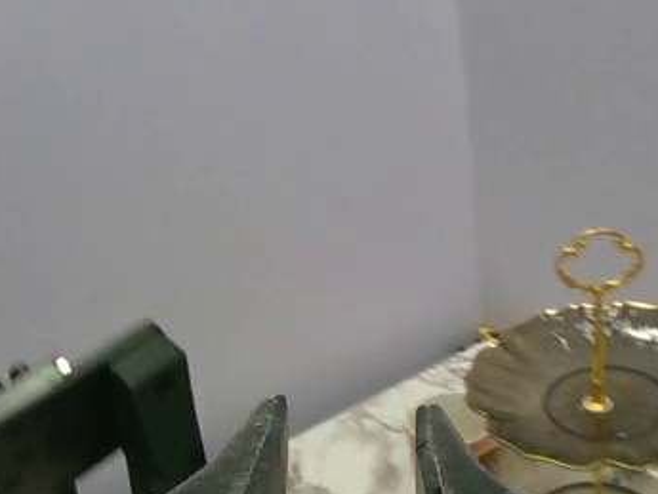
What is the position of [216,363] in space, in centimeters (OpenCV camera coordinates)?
(-12.2, 12.8, 82.4)

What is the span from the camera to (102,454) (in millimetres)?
240

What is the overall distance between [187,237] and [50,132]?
16.1cm

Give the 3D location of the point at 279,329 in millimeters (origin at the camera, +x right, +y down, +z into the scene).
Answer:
(-56, 95, 858)

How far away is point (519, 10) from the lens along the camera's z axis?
0.80 m

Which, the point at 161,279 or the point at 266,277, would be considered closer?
the point at 161,279

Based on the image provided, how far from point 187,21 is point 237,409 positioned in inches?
16.27

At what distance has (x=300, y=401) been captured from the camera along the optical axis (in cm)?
89.8

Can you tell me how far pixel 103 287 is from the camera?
2.422 ft

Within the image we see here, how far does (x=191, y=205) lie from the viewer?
0.77 metres

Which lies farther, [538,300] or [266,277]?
[538,300]

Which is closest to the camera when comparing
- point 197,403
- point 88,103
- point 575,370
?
point 575,370

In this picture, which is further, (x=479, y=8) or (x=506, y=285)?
(x=506, y=285)

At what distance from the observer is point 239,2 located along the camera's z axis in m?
0.74

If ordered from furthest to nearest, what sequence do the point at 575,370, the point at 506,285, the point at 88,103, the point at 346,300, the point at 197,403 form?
the point at 506,285, the point at 346,300, the point at 197,403, the point at 88,103, the point at 575,370

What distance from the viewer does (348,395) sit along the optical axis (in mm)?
936

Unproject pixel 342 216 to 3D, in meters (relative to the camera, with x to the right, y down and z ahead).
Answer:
(0.016, -0.033, 0.865)

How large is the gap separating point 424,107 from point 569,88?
176 millimetres

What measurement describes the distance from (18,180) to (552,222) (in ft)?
1.83

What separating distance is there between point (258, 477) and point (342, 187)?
755 mm

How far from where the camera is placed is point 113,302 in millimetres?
748

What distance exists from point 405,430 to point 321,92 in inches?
14.88

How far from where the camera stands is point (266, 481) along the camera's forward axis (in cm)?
11.2
